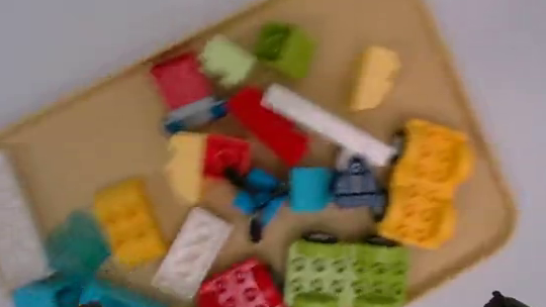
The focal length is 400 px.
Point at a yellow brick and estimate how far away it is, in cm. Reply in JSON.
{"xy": [128, 223], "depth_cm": 29.0}
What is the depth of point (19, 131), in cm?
29.2
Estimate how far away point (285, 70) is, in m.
0.286
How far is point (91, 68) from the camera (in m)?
0.300
